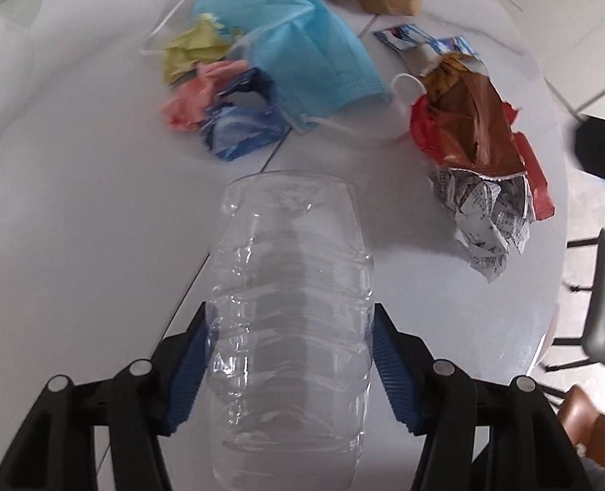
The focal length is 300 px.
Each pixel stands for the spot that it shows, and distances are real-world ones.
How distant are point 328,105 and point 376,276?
0.103 meters

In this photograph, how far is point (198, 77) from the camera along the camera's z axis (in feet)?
0.491

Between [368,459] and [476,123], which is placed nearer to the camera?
[476,123]

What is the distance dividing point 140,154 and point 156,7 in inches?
6.14

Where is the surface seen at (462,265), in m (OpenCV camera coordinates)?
(0.103, 0.013, 0.172)

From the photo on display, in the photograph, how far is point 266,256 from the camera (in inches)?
5.80

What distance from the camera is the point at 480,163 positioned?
0.348 feet

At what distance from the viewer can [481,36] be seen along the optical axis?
0.220m

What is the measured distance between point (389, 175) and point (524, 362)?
18.0cm

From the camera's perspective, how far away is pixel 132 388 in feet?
0.212

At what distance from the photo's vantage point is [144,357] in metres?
0.137

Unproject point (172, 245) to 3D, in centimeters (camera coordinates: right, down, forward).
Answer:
(-6.9, 0.0, 14.8)

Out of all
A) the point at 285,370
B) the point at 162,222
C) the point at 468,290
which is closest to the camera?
the point at 285,370

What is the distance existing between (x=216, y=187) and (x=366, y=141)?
9.4cm

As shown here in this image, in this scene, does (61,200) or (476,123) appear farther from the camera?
(61,200)

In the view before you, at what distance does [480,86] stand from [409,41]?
136 mm

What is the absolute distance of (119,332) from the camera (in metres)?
0.137

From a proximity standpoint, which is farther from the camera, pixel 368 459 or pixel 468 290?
pixel 468 290

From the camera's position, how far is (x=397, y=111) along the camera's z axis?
0.181 meters

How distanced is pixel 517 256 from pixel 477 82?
14.1 centimetres

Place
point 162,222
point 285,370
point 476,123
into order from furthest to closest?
1. point 162,222
2. point 285,370
3. point 476,123

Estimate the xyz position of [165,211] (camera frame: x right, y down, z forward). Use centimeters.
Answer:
(-7.5, -1.8, 15.0)

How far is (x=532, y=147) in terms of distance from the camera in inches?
8.00
